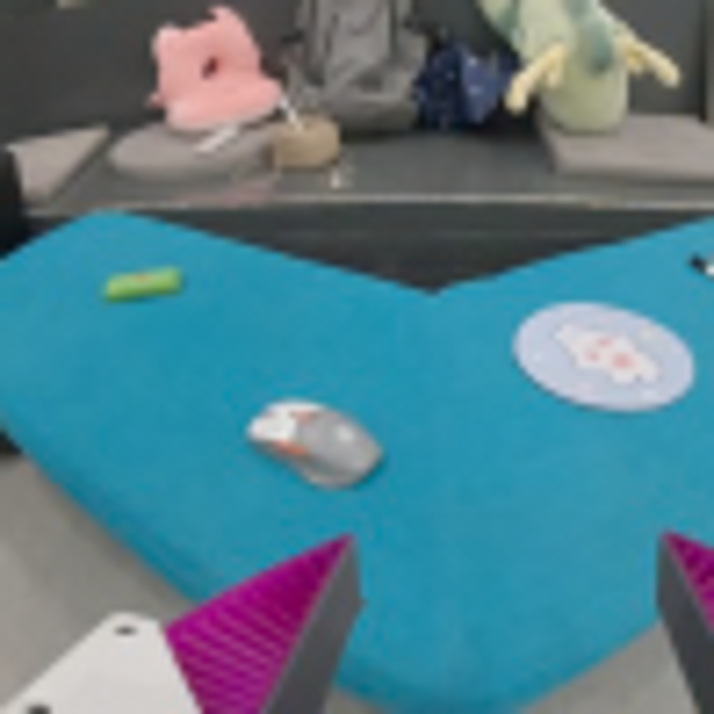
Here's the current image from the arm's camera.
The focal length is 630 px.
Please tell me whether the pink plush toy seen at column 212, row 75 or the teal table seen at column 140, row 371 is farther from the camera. The pink plush toy is deeper.
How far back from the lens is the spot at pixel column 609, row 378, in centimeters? Roughly 61.8 cm from the viewpoint.
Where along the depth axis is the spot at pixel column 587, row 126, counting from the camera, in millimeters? Estimated at 1260 mm.
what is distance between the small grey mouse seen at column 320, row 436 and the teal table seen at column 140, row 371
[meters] Roughly 0.264 m.
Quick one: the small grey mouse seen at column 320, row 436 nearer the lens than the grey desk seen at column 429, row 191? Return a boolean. True
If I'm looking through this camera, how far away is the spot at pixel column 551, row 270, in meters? That's 0.833 m.
